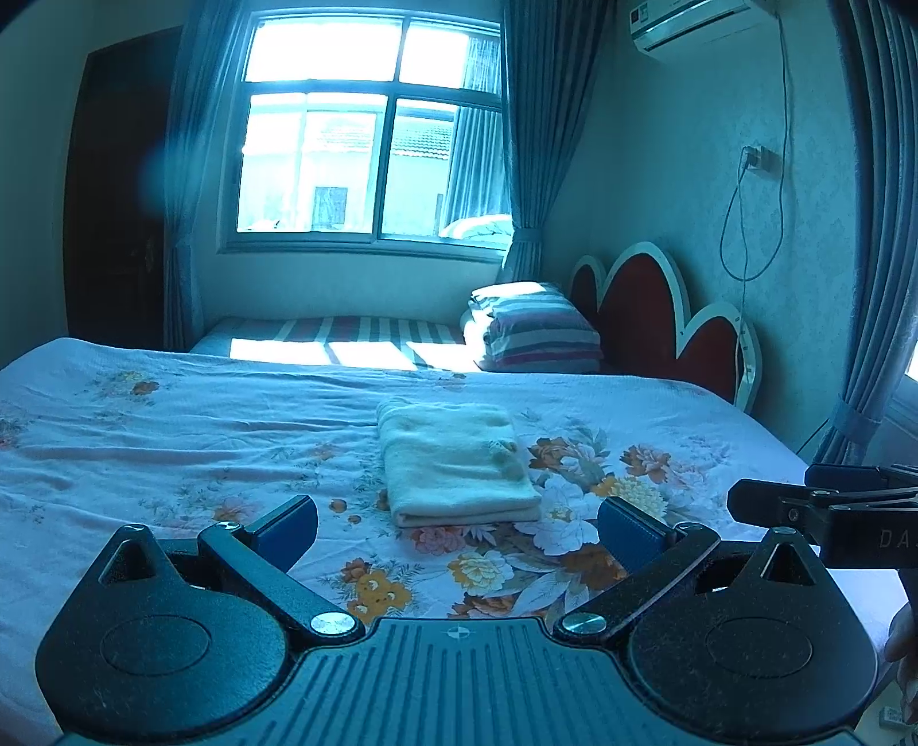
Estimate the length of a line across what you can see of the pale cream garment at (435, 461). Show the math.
Real size ≈ 18.9 cm
Edges: (383, 464), (525, 457)
Size in pixels = √((525 - 383)² + (464 - 457)²) = 142 px
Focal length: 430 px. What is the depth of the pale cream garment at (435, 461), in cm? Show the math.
Depth = focal length · real size / size in pixels = 430 · 18.9 / 142 = 57.2 cm
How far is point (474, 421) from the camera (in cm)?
64.9
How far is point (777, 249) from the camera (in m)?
1.030
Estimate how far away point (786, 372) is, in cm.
102.9
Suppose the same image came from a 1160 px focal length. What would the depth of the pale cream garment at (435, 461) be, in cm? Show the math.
Depth = focal length · real size / size in pixels = 1160 · 18.9 / 142 = 154.4 cm
